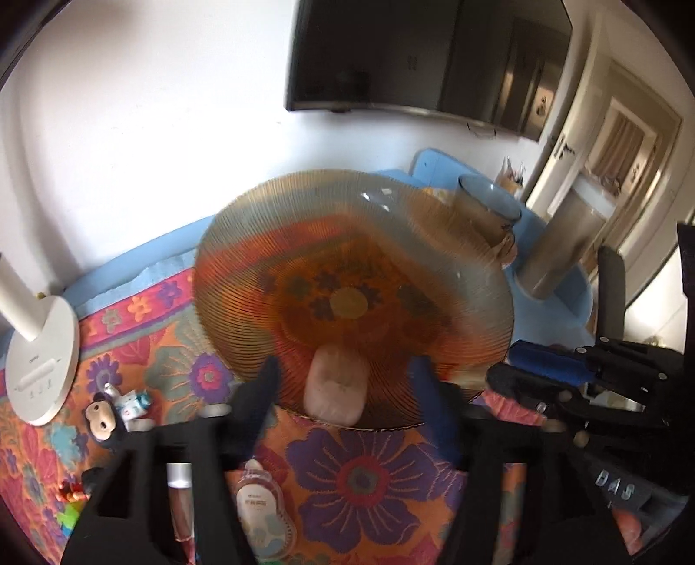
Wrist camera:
Distance of the spot at pixel column 296, row 191 from the lens? In centimeters, please. Round it.
Maybe 27 cm.
Which is closer to the camera if you compare the spot at pixel column 219, row 189 and the spot at pixel column 200, row 106?
That would be the spot at pixel column 200, row 106.
Could you check if the spot at pixel column 383, row 148 is closer to the camera than 24 cm?
no
Depth reading at the spot at pixel column 352, row 106? In centimeters, please. Round it.
Its depth is about 23 cm.
Find the real distance, not the image one, between the spot at pixel column 219, row 189 and the spot at pixel column 200, row 106. In centimeters, please. Round it.
Best guess: 12 cm.
Check whether the distance from the camera to the spot at pixel column 385, row 271 is below 70 cm.
yes
